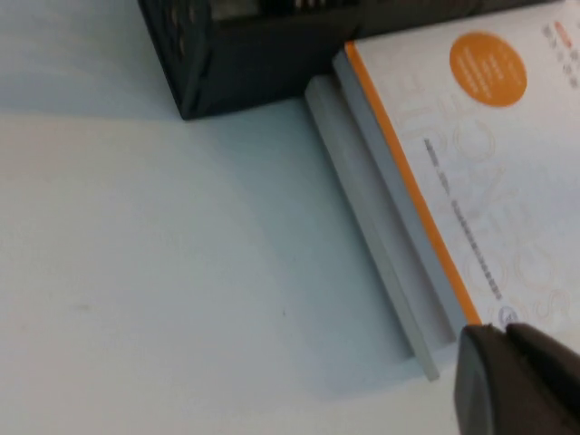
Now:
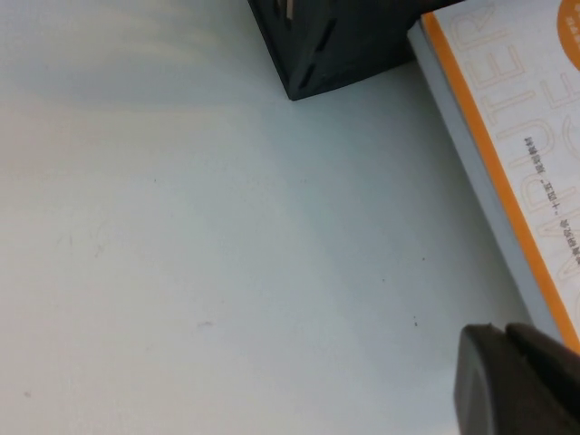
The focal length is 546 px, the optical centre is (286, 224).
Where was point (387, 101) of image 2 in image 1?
[273, 128]
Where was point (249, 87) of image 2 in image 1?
[145, 106]
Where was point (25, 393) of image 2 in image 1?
out of view
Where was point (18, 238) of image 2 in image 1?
out of view
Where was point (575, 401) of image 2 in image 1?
on the gripper
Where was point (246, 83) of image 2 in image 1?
[141, 102]
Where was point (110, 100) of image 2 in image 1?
out of view
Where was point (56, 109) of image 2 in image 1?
out of view
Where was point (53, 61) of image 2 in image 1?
out of view
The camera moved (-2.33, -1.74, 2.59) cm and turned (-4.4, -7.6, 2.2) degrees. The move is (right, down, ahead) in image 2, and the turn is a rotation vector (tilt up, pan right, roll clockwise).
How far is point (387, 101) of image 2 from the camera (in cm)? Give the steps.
In image 1: (273, 128)
Lens distortion: small
With the camera's turn undone = (273, 128) rotated by (4.4, 7.6, -2.2) degrees = (341, 83)
Disparity in x = 341 - 387 = -46 px
Pixels from centre = 341 - 286 = 55 px
Depth = (focal length * move right - pixels from centre * move ahead) / disparity = (546 * (-2.33) - 55 * 2.59) / (-46) = (-1272.18 - 142.45) / (-46) = -1414.63 / (-46) = 30.8 cm
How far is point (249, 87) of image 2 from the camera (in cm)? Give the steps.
In image 1: (145, 106)
Lens distortion: small
With the camera's turn undone = (145, 106) rotated by (4.4, 7.6, -2.2) degrees = (213, 69)
Disparity in x = 213 - 249 = -36 px
Pixels from centre = 213 - 286 = -73 px
Depth = (focal length * move right - pixels from centre * move ahead) / disparity = (546 * (-2.33) - (-73) * 2.59) / (-36) = (-1272.18 - (-189.07)) / (-36) = -1083.11 / (-36) = 30.1 cm
